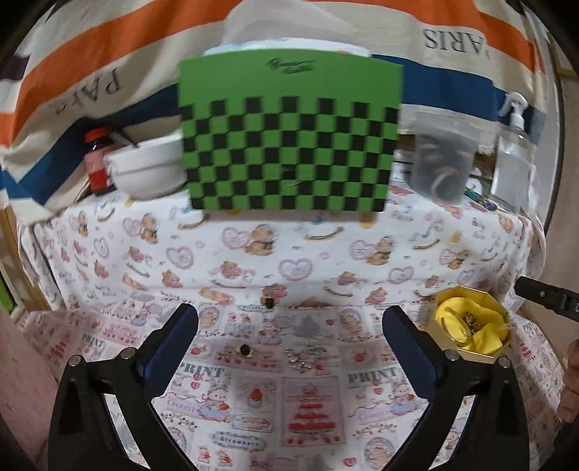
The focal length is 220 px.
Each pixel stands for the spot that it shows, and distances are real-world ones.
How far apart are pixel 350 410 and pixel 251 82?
278 millimetres

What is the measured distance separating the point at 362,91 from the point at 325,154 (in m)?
0.059

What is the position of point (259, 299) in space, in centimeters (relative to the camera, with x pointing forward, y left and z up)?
(26.9, 3.6, -7.2)

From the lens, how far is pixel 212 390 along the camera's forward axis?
0.164 metres

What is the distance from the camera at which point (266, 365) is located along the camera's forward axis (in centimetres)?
19.7

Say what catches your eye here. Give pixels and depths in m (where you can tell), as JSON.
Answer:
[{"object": "red jar", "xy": [97, 159]}, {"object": "dark stud", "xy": [269, 301], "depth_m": 0.268}, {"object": "small dark earring", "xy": [245, 350], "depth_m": 0.208}, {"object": "green checkered box", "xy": [290, 145], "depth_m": 0.154}, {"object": "pump bottle", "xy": [514, 163]}, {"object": "clear tub", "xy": [440, 159]}]

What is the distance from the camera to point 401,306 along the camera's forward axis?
10.37 inches

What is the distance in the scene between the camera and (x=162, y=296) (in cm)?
27.0

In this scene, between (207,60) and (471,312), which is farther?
(471,312)

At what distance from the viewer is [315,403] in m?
0.161

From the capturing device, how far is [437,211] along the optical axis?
206 millimetres

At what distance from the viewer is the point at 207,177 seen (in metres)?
0.166

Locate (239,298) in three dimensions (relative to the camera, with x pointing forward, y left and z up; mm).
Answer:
(269, 61, -71)

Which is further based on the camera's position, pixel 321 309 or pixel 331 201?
pixel 321 309

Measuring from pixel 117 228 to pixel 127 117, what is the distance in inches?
6.40

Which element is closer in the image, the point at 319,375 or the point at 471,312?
the point at 319,375

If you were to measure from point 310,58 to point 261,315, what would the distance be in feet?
0.860

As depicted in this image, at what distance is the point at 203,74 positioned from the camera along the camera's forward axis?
12.0cm
